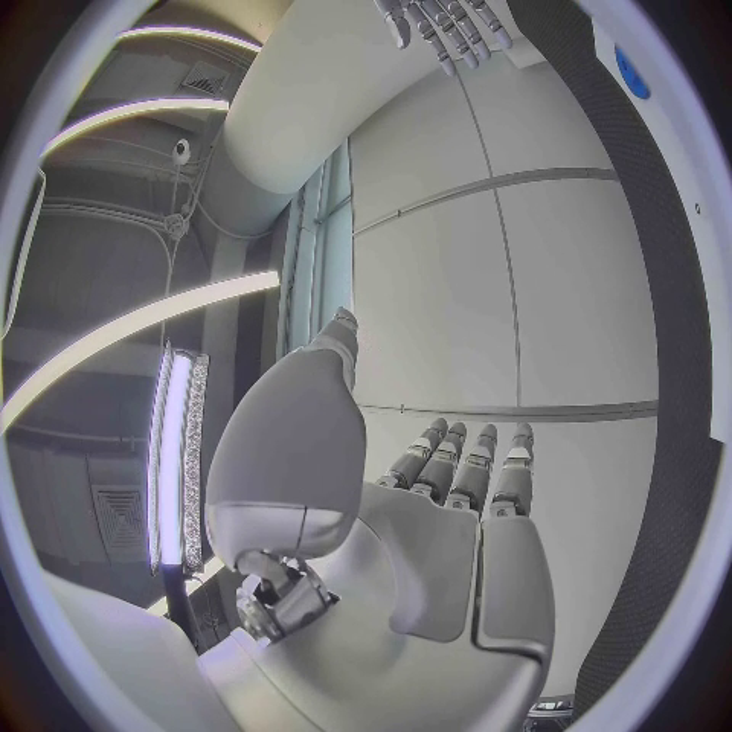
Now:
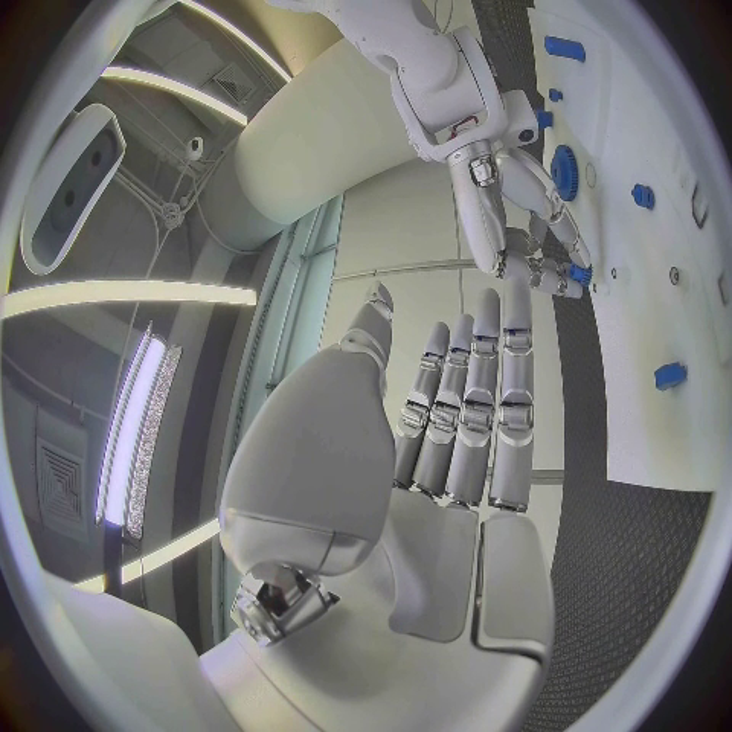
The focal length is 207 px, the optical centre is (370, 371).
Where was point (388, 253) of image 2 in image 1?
[409, 190]
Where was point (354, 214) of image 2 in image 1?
[363, 158]
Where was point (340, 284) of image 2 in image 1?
[362, 237]
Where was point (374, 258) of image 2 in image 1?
[395, 199]
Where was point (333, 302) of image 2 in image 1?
[359, 257]
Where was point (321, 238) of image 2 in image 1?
[332, 195]
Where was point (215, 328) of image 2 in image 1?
[245, 320]
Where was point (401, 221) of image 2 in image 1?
[418, 152]
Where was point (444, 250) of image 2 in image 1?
[473, 173]
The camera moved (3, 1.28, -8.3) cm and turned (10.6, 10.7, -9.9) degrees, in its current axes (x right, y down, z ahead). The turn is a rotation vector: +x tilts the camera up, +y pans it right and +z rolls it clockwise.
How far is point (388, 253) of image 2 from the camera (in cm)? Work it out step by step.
Same point in image 1: (409, 190)
Lens distortion: too large to triangulate
Depth by eye ≈ 125.2 cm
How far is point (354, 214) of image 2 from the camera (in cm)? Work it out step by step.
Same point in image 1: (363, 158)
Lens distortion: too large to triangulate
Depth by eye ≈ 146.1 cm
